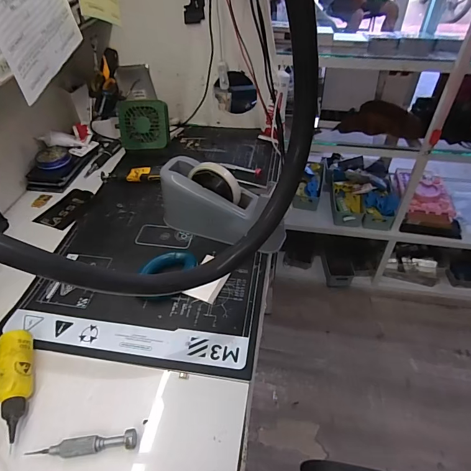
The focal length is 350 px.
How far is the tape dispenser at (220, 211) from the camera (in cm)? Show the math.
Edges: (161, 187), (284, 226)
Physical size parallel to the image plane ≈ 20.6 cm
Size in pixels = √((284 − 161)² + (226 − 187)²) = 129 px
Depth = focal length × physical size ÷ size in pixels = 350 × 20.6 ÷ 129 = 55.9 cm
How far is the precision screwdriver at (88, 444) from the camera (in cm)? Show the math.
Edges: (25, 454), (137, 437)
Physical size parallel to the image plane ≈ 11.4 cm
Size in pixels = √((137 − 25)² + (454 − 437)²) = 113 px
Depth = focal length × physical size ÷ size in pixels = 350 × 11.4 ÷ 113 = 35.3 cm
